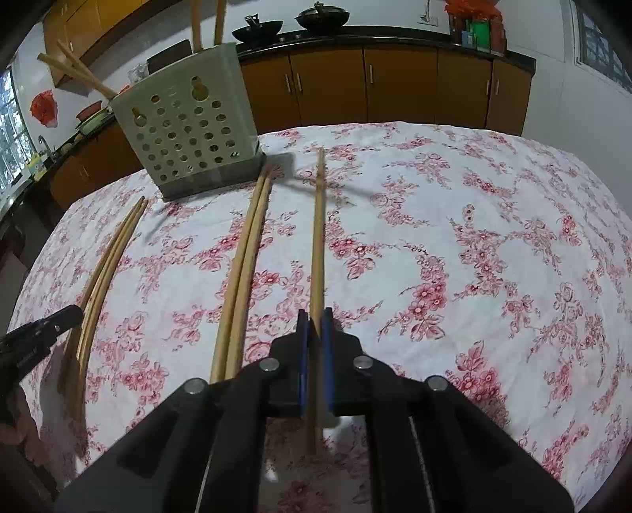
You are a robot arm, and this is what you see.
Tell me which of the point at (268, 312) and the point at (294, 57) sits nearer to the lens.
the point at (268, 312)
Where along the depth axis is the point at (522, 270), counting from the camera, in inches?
5 in
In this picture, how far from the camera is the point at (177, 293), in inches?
6 in
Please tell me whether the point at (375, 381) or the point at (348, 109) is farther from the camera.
the point at (348, 109)
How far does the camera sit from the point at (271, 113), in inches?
47 in
